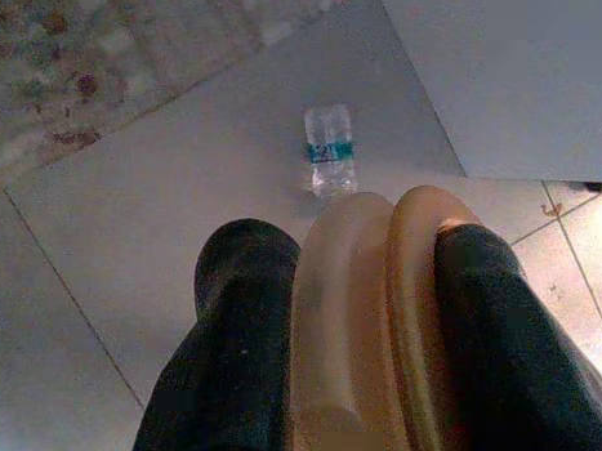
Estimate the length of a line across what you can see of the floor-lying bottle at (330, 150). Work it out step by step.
Actual size ≈ 5.8 cm
Endpoints: (306, 153), (353, 148)
Size in pixels = √((353 - 306)² + (153 - 148)²) = 47 px
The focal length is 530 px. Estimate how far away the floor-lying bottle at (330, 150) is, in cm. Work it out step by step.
Depth = focal length · actual size / size in pixels = 530 · 5.8 / 47 = 65.4 cm
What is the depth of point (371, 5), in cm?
64.9
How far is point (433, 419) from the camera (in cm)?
6.2
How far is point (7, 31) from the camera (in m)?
0.613
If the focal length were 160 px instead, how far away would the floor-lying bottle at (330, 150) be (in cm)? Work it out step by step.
Depth = focal length · actual size / size in pixels = 160 · 5.8 / 47 = 19.7 cm
